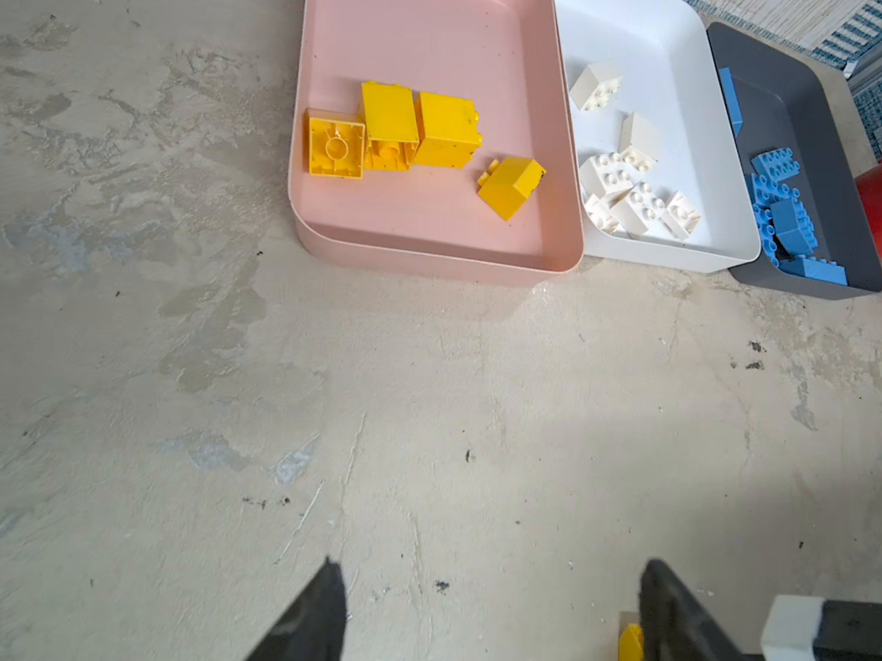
The sideways correction needed to align the end effector with the yellow lego near (x=450, y=138) is 2.4 cm to the left.
The sideways correction needed to align the end effector with the yellow brick near (x=336, y=135) is 9.0 cm to the left.
The sideways correction needed to align the end effector with the pink tray near (x=431, y=11) is 4.4 cm to the left.
Along the gripper's pointing direction, the pink tray near (x=431, y=11) lies ahead of the fingertips by 38.3 cm.
